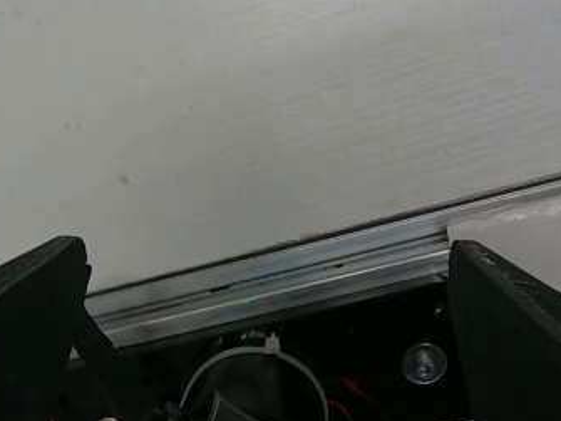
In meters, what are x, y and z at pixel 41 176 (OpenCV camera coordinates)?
(-0.107, -0.015, 0.295)

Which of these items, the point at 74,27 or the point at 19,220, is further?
the point at 19,220

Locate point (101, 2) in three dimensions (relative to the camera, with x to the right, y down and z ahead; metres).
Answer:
(-0.075, -0.087, 0.271)

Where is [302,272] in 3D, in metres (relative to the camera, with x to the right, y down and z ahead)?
(0.010, 0.028, 0.298)

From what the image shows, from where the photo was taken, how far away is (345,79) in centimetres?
27.2

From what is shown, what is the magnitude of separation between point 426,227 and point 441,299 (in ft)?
0.108

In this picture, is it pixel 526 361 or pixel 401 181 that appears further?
pixel 401 181

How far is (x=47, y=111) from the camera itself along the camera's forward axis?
28.6 cm

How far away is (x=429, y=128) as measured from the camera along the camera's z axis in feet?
0.901

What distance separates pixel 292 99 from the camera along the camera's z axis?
27.6 cm

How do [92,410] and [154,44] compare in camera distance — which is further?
[92,410]

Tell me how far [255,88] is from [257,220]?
58 mm

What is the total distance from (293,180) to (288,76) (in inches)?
1.76

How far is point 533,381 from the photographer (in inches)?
3.85

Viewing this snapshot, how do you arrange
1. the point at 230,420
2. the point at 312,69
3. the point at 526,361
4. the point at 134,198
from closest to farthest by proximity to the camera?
the point at 526,361, the point at 230,420, the point at 312,69, the point at 134,198

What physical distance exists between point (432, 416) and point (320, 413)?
0.196ft

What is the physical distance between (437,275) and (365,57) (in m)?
0.101

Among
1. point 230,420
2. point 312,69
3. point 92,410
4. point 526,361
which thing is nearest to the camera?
point 526,361

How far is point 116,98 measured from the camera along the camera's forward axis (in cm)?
28.2

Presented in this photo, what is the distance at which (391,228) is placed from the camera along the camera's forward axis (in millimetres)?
289

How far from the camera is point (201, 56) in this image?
0.274 meters

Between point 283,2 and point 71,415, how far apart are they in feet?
0.710

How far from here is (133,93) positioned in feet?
0.922
